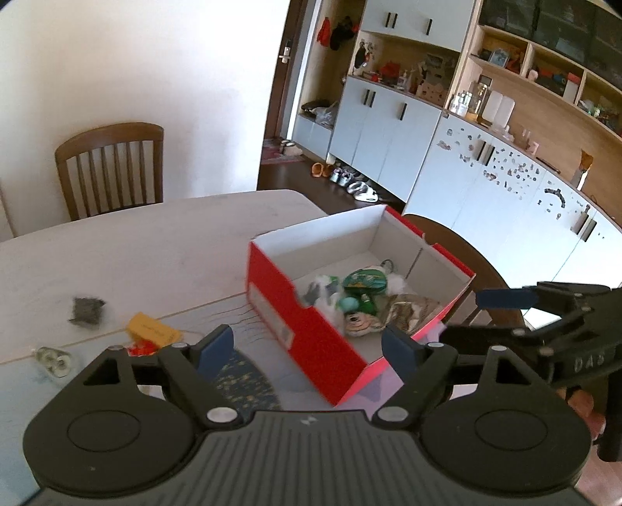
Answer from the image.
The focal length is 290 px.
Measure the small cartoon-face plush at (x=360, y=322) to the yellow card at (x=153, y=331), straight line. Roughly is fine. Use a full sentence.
The distance separating the small cartoon-face plush at (x=360, y=322) and the yellow card at (x=153, y=331) is roughly 27 centimetres.
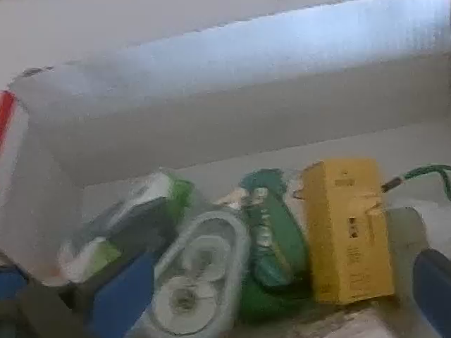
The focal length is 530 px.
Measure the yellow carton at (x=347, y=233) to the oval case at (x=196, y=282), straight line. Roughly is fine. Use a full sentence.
The distance separating the yellow carton at (x=347, y=233) and the oval case at (x=196, y=282) is roughly 8 centimetres.
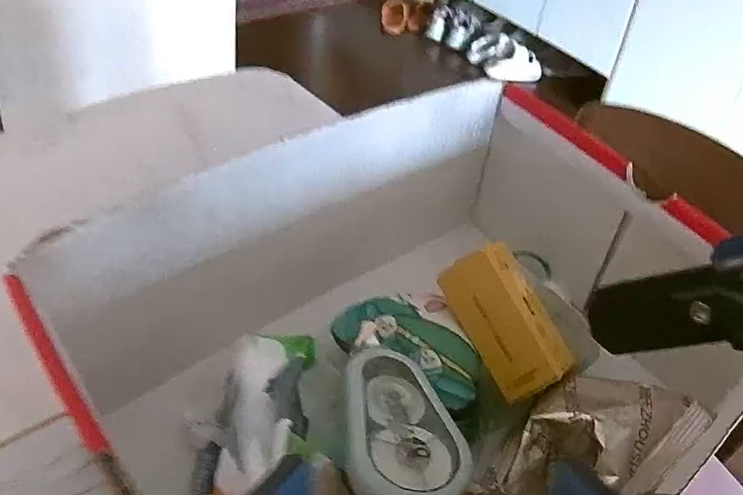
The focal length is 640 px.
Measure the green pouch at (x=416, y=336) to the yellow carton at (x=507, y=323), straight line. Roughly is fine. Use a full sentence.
The distance separating the green pouch at (x=416, y=336) and the yellow carton at (x=507, y=323) is roughly 4 centimetres.
